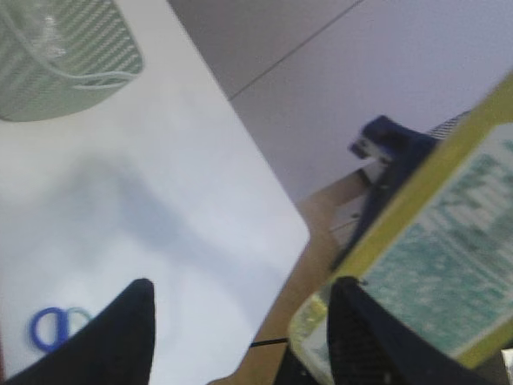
fingertip distance (the pale green basket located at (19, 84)) = 321 mm
